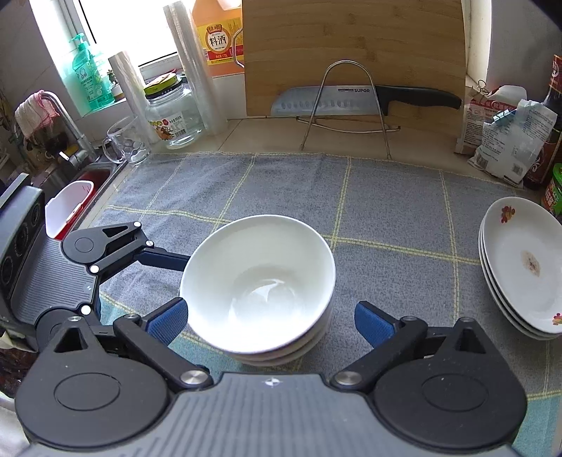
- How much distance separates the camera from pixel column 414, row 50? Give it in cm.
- 25.8 cm
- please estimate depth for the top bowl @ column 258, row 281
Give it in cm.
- 21.9 cm
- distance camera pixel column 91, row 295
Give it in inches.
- 6.1 in
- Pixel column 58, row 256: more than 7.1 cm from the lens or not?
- yes
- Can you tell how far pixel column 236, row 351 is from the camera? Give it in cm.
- 14.7 cm
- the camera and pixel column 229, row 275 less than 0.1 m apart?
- no
